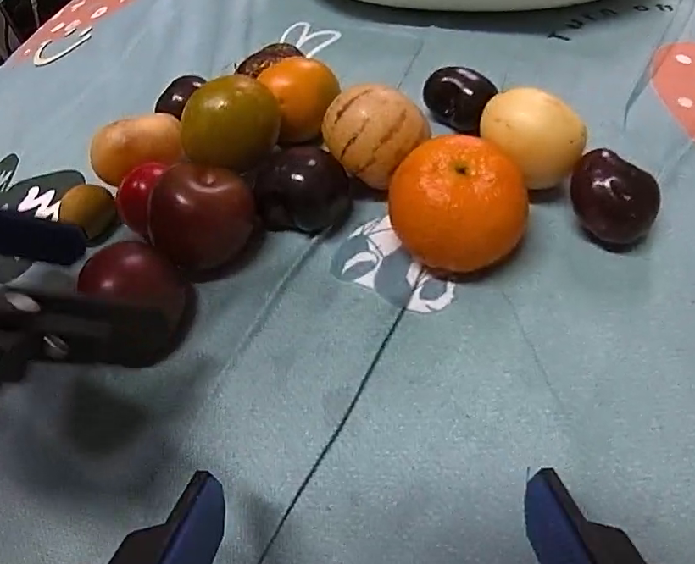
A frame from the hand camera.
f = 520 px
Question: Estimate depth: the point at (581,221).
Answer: roughly 16.3 cm

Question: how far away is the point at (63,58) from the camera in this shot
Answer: roughly 37.6 cm

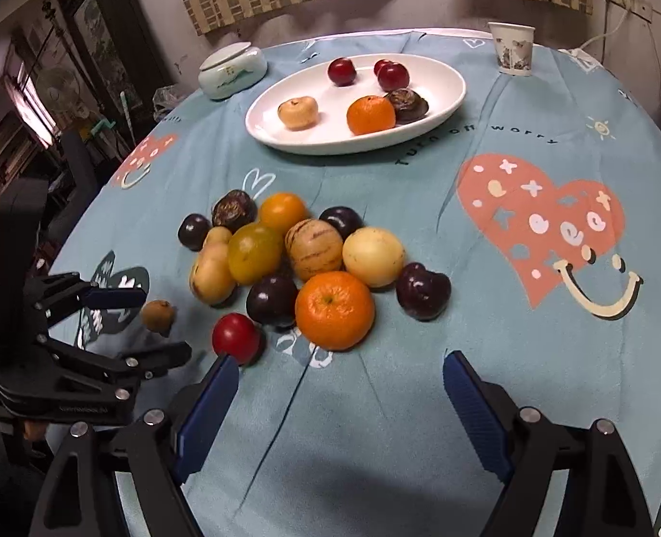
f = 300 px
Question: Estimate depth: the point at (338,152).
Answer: roughly 24.8 cm

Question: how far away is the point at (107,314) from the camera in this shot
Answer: roughly 24.1 cm

